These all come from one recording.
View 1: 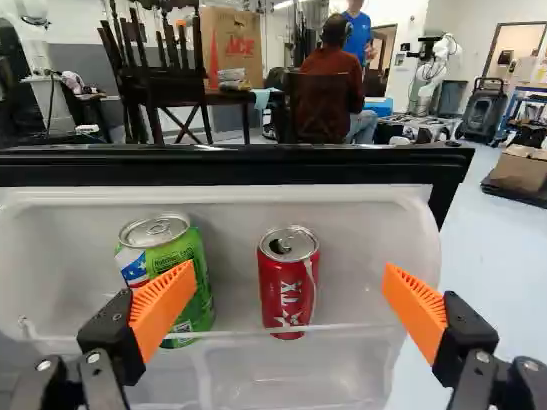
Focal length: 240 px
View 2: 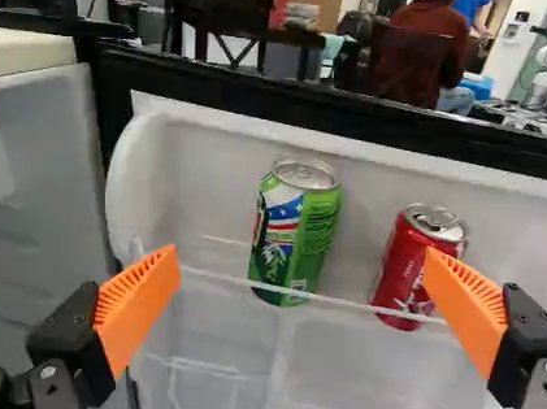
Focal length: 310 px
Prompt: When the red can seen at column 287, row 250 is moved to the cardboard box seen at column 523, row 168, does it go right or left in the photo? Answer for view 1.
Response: right

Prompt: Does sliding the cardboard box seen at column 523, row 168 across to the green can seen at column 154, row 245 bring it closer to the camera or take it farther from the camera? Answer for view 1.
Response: closer

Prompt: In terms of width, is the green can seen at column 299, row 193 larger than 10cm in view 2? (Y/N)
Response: N

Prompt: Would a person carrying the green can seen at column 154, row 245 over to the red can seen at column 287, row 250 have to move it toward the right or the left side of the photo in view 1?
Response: right

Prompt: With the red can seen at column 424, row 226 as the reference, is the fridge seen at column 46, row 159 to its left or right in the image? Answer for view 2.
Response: left

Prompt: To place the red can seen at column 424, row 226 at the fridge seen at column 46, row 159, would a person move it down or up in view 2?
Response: up

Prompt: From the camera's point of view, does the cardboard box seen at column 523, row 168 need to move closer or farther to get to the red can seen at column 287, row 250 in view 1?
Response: closer

